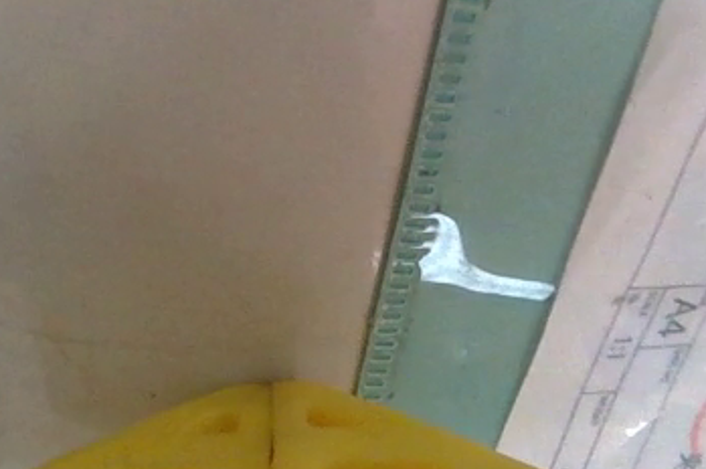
fingers to the ribbed edge strip at pixel (448, 120) how far
Report lengths in centimetres. Answer in JSON.
Answer: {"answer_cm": 4.3}
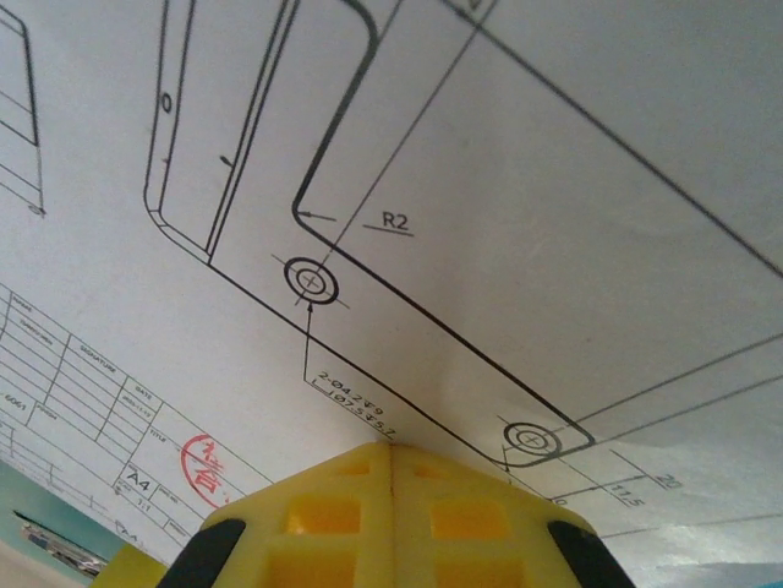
fingers to the files at pixel (513, 173) how far
Report lengths in centimetres. Answer in JSON.
Answer: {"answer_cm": 6.3}
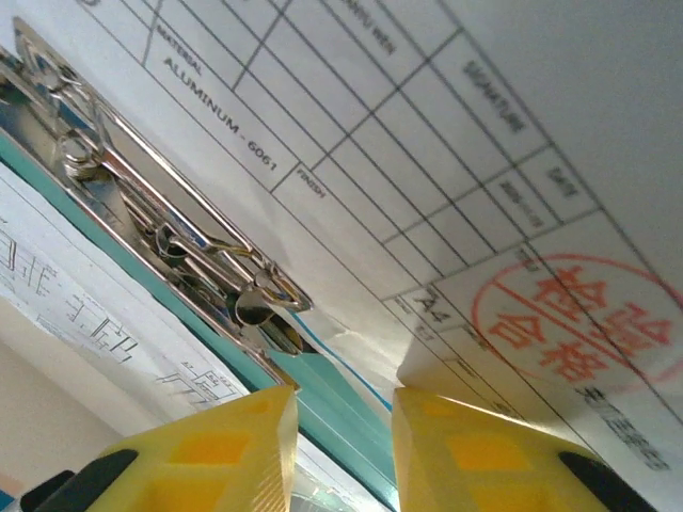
fingers to the metal clip at pixel (181, 240) how far
Report lengths in centimetres. Answer in JSON.
Answer: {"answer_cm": 5.4}
